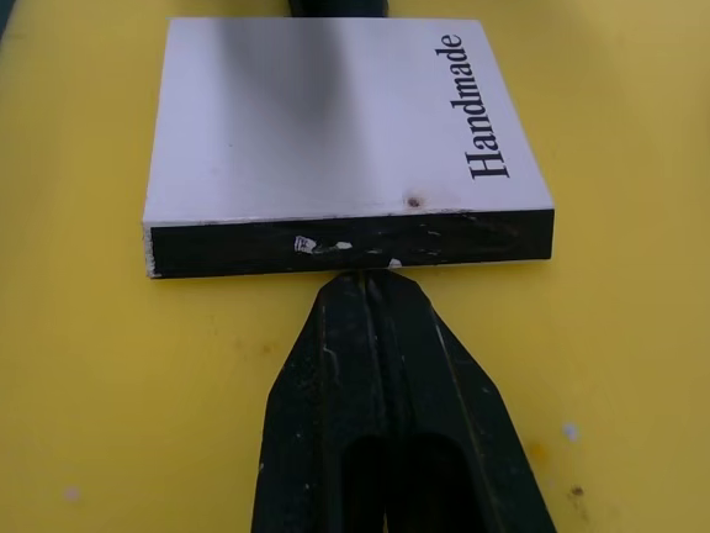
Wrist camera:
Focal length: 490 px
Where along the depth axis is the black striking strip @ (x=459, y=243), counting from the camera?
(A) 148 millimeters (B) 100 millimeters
(B)
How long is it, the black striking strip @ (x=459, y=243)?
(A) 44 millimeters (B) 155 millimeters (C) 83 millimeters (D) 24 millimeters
(C)
